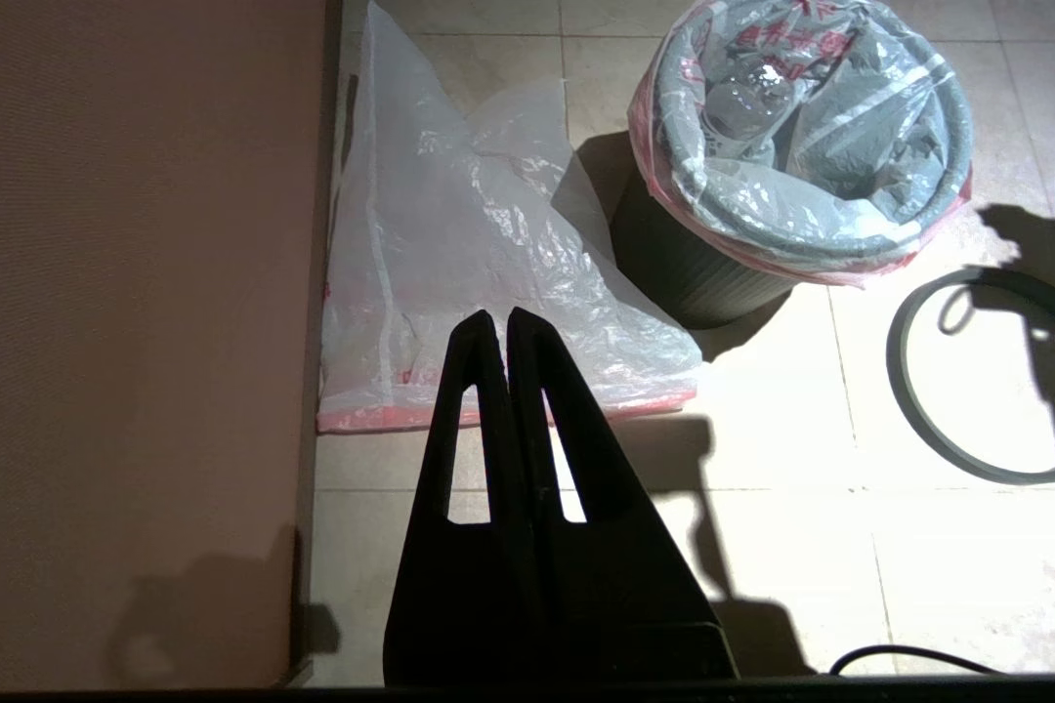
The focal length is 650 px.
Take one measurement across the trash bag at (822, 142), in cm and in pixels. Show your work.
Real span ≈ 26.2 cm
Endpoints: (632, 142), (971, 142)
Span in the image = 971 − 632 = 339 px
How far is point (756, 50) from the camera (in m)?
0.571
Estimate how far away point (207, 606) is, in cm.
40.6
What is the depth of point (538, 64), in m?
0.898
